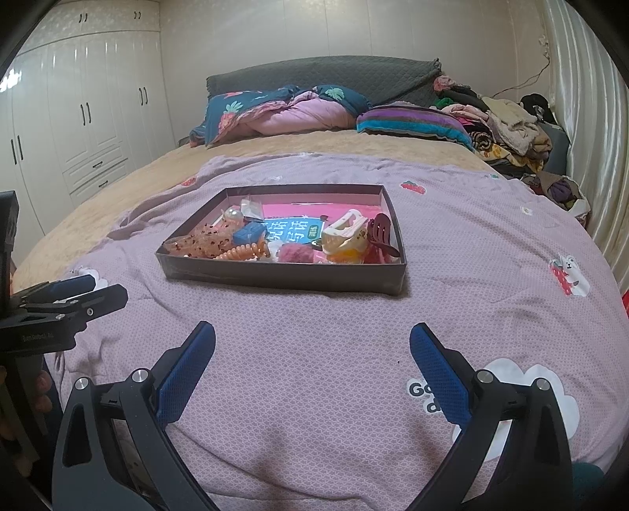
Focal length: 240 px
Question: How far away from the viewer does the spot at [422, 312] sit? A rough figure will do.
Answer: I'd say 21 cm.

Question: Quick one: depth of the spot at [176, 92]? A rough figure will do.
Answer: Maybe 197 cm.

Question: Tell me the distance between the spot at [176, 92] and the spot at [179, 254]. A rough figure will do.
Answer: That's roughly 291 cm.

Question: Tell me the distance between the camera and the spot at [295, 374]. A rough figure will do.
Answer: Maybe 18 cm.

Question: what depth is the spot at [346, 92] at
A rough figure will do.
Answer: Roughly 113 cm from the viewpoint.

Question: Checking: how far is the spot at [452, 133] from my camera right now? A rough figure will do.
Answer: The spot at [452, 133] sits about 96 cm away.

